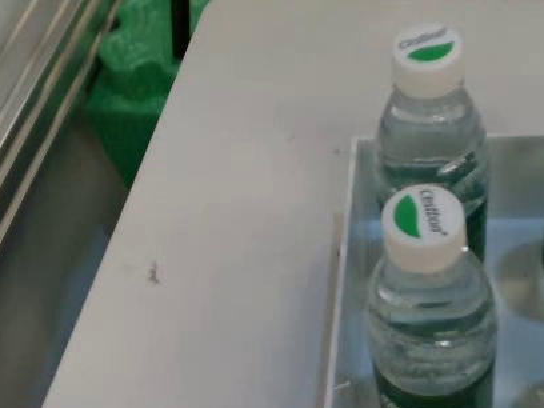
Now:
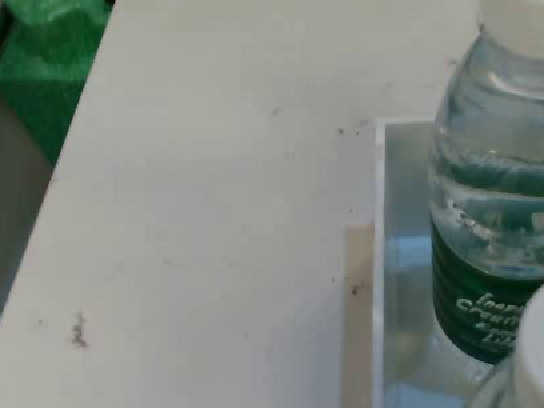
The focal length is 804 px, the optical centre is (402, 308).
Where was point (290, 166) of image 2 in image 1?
[300, 173]
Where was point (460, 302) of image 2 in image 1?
hidden
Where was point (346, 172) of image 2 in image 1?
[338, 178]
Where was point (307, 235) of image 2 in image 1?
[309, 218]
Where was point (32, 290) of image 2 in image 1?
[122, 247]
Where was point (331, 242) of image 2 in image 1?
[325, 223]
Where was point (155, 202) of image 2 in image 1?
[206, 193]
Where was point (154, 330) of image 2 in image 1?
[202, 275]
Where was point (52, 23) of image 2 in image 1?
[133, 70]
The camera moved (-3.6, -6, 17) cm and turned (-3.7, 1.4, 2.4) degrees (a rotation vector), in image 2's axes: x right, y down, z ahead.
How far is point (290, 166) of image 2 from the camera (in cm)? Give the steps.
In image 1: (300, 173)
Lens distortion: small
Corrected for the turn = (300, 173) rotated by (3.7, -1.4, -2.4) degrees = (272, 123)
Disparity in y = 123 - 166 = -43 px
Pixels from centre = 123 - 308 = -185 px
Depth = (focal length × move down - pixels from centre × move ahead) / disparity = (804 × (-6) - (-185) × 17) / (-43) = (-4824 - (-3145)) / (-43) = -1679 / (-43) = 39.0 cm
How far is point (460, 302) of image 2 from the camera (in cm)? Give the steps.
In image 1: hidden, so can't triangulate
Depth by eye ≈ 27.0 cm
